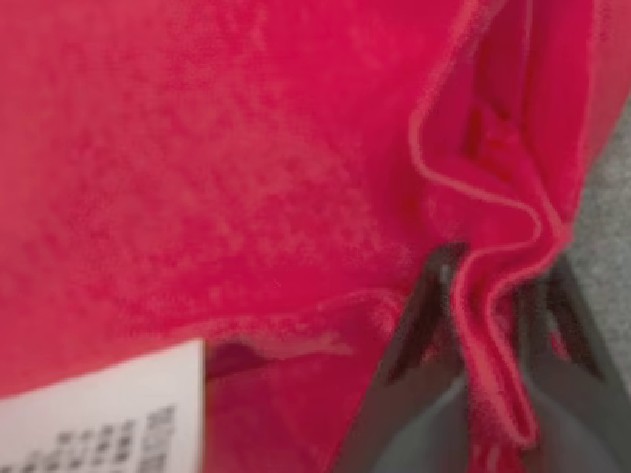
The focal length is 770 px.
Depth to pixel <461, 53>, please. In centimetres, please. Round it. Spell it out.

Eight centimetres

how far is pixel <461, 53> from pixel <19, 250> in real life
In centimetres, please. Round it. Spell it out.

Six centimetres

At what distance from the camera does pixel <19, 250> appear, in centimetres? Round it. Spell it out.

Ten centimetres

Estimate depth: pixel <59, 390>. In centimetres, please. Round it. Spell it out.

Ten centimetres

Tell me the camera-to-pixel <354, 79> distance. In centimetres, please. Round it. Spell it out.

Nine centimetres

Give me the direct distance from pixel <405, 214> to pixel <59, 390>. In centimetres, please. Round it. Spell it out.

Five centimetres

